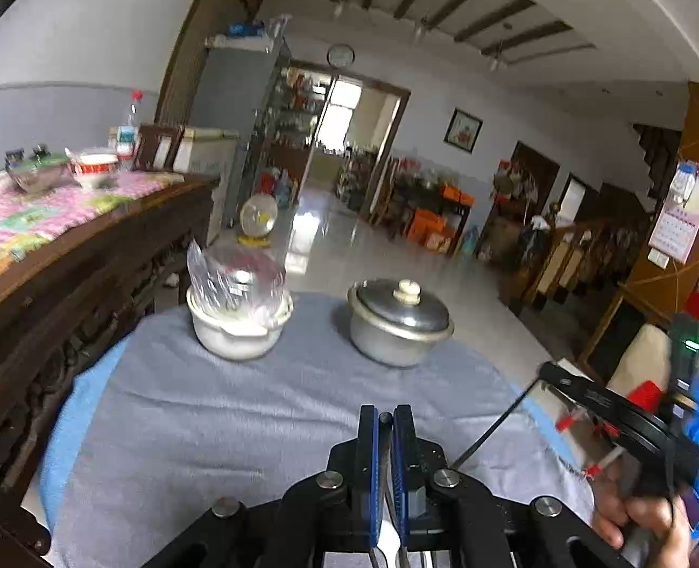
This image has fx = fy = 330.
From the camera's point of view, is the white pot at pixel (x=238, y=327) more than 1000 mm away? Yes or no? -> No
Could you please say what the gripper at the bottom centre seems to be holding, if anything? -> A thin, dark, stick-like item
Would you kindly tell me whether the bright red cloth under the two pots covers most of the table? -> The cloth under the two pots does cover most of the table, but it is grey rather than bright red.
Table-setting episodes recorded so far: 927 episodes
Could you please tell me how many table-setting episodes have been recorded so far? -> So far, 927 episodes have been recorded.
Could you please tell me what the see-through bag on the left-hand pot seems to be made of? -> It seems to be made of thin, clear plastic.
